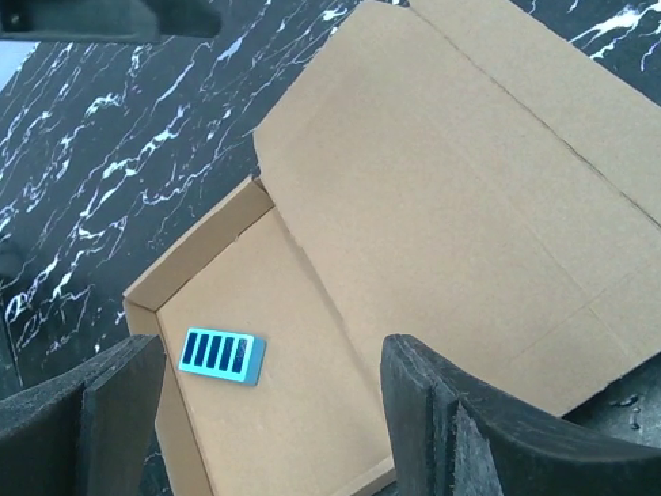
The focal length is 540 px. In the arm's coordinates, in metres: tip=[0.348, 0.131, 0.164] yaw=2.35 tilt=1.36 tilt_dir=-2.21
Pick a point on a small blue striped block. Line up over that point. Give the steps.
Small blue striped block: pixel (216, 353)
Going straight down, the gripper lands at: (441, 423)
Offset right in the picture ~ -0.139 m
Offset up in the picture ~ 0.057 m
Picture right, in the arm's axes = (cos(yaw), sin(yaw)) = (cos(2.35), sin(2.35)) = (-0.703, 0.711)
Picture up, in the arm's axes = (-sin(yaw), cos(yaw)) = (-0.711, -0.703)
Move = offset right * picture right + offset up * picture up = -0.139 * (-0.703, 0.711) + 0.057 * (-0.711, -0.703) = (0.057, -0.139) m
New position = tip + move = (0.348, 0.131) + (0.057, -0.139) = (0.405, -0.008) m
Length of the move = sqrt(0.057**2 + (-0.139)**2) = 0.150 m
Lined up before the move (within 0.02 m)? 0.150 >= 0.02, so no
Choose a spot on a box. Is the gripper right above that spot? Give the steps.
Box: pixel (473, 192)
Going straight down, the gripper lands at: (441, 423)
Offset right in the picture ~ 0.043 m
Offset up in the picture ~ 0.091 m
Picture right, in the arm's axes = (cos(yaw), sin(yaw)) = (cos(2.35), sin(2.35)) = (-0.703, 0.711)
Picture up, in the arm's axes = (-sin(yaw), cos(yaw)) = (-0.711, -0.703)
Move = offset right * picture right + offset up * picture up = 0.043 * (-0.703, 0.711) + 0.091 * (-0.711, -0.703) = (-0.095, -0.033) m
New position = tip + move = (0.348, 0.131) + (-0.095, -0.033) = (0.253, 0.098) m
Length of the move = sqrt((-0.095)**2 + (-0.033)**2) = 0.101 m
Lined up (within 0.02 m)? 0.101 >= 0.02, so no
